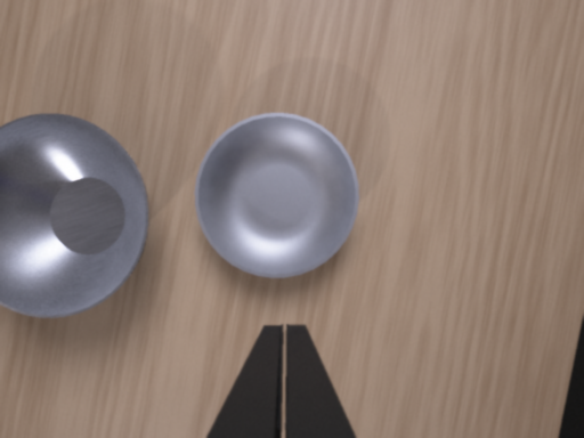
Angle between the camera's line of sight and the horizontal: 87°
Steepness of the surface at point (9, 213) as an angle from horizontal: 45°
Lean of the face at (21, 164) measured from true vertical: 42°
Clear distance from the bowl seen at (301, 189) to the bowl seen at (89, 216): 1.4in
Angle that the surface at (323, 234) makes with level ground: 36°
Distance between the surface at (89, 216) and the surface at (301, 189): 7.6in
